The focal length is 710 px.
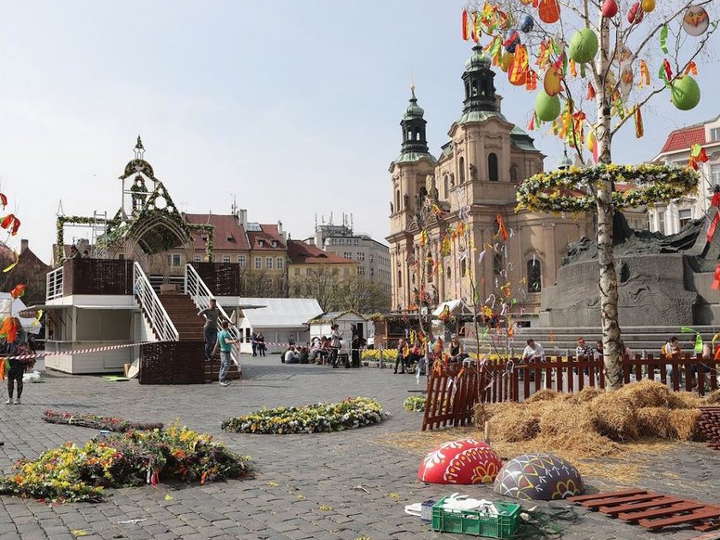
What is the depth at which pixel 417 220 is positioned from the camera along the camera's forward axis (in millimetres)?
16599

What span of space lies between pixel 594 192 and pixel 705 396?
3948 millimetres

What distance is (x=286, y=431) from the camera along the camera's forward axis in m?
11.7

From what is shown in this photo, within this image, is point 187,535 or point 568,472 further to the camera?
point 568,472

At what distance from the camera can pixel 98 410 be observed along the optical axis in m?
14.8

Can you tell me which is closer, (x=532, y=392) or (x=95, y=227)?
(x=532, y=392)

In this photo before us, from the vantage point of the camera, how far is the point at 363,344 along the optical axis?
37485 millimetres

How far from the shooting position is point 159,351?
21.4 meters

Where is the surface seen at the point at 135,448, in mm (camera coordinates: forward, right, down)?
(8126, -2594, 2059)

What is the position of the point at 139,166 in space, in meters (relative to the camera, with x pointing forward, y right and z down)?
(29.92, -9.37, -4.39)

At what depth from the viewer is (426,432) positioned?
11.4 metres

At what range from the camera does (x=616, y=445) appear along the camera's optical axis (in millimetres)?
9789

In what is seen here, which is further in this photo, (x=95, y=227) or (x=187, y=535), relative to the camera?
(x=95, y=227)

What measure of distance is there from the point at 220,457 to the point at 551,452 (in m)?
4.33

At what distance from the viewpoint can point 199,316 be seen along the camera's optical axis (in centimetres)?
2526

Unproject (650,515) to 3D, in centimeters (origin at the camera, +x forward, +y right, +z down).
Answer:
(635, 255, 216)

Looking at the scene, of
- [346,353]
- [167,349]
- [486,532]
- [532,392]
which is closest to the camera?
[486,532]

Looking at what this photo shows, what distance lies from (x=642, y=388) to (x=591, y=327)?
1394 centimetres

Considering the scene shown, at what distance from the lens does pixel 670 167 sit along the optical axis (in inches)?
513

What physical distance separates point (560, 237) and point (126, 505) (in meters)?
73.1

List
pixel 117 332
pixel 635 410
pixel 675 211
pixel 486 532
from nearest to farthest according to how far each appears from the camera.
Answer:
pixel 486 532, pixel 635 410, pixel 117 332, pixel 675 211

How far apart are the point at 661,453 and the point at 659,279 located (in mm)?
14627

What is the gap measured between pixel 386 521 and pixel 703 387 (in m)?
9.86
